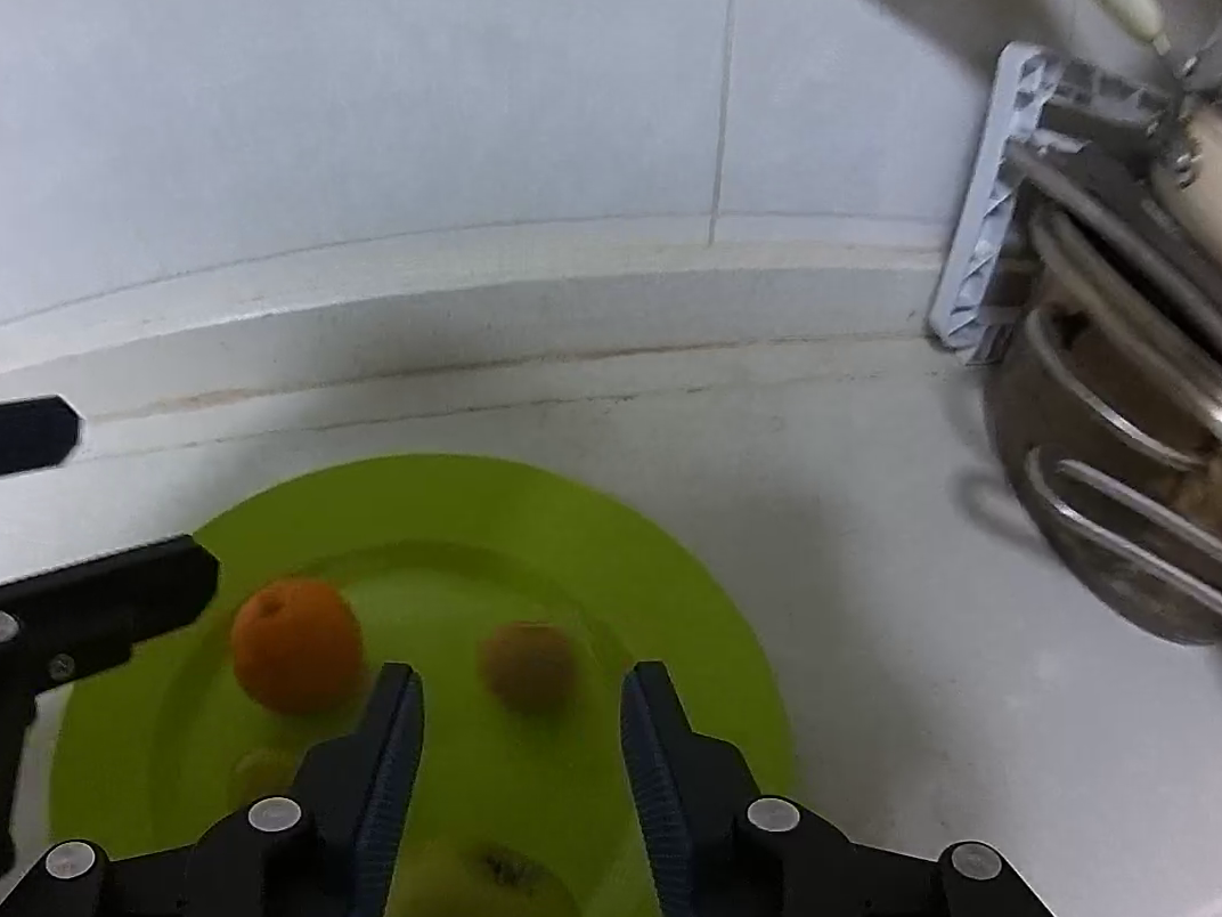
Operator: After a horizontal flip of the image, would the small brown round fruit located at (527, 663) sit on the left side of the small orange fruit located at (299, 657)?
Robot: yes
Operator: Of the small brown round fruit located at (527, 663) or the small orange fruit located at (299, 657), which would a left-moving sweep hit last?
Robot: the small orange fruit
